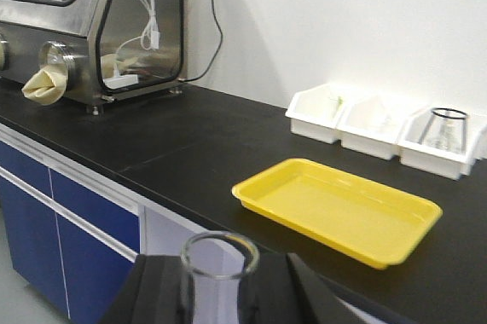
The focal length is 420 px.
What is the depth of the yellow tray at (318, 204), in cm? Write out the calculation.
Physical span ≈ 34.2 cm
Edge pixels: (244, 179), (419, 240)
Span in pixels = √((419 − 244)² + (240 − 179)²) = 185 px
Depth = focal length × physical span ÷ span in pixels = 420 × 34.2 ÷ 185 = 77.6 cm
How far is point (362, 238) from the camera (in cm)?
76.1
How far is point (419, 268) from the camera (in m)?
0.691
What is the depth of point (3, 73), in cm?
152.9
